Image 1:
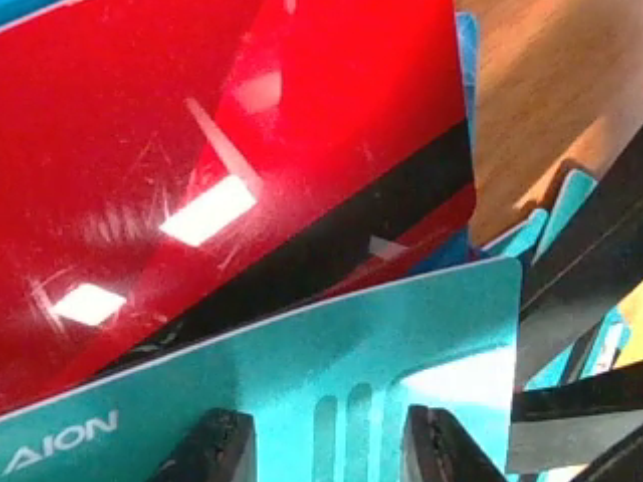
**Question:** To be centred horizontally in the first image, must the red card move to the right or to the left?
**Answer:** Right.

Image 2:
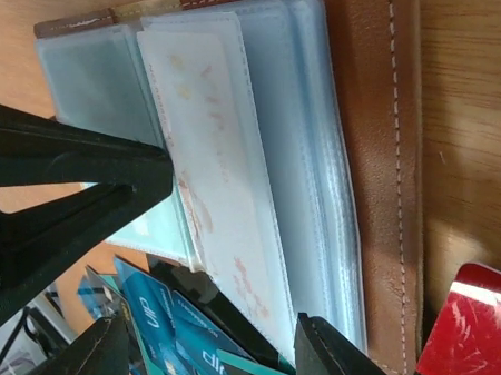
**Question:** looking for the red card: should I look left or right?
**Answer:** Right.

